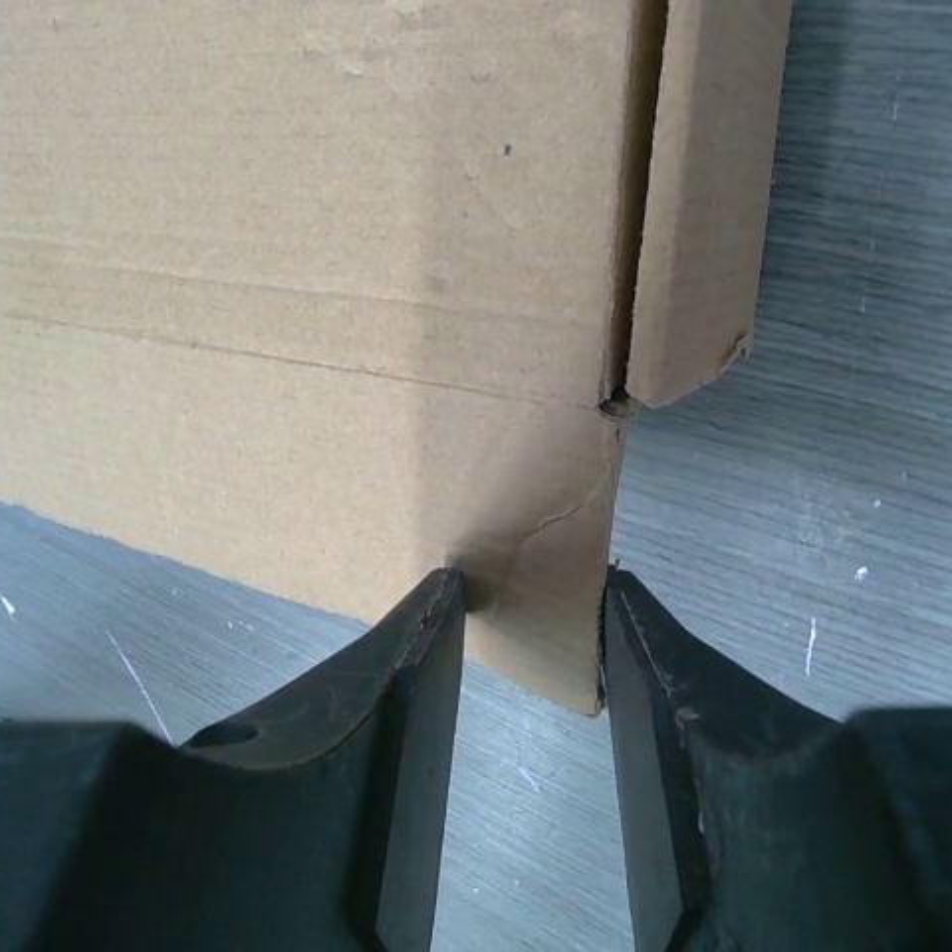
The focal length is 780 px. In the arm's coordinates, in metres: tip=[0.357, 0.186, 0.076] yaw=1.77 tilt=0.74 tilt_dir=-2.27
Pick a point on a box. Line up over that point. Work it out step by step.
Box: at (270, 238)
Spot straight below the gripper: (525, 578)
Gap right in the image ≈ -0.046 m
Gap up in the image ≈ 0.062 m
Image right, in the arm's axes = (cos(yaw), sin(yaw)) = (cos(1.77), sin(1.77)) = (-0.198, 0.980)
Image up, in the arm's axes = (-sin(yaw), cos(yaw)) = (-0.980, -0.198)
Move = gap right * image right + gap up * image up = -0.046 * (-0.198, 0.980) + 0.062 * (-0.980, -0.198) = (-0.052, -0.057) m
Target = tip + move = (0.357, 0.186) + (-0.052, -0.057) = (0.305, 0.129) m
Length of the move = sqrt((-0.052)^2 + (-0.057)^2) = 0.077 m
Lined up to begin with (within 0.02 m)? 0.077 >= 0.02, so no
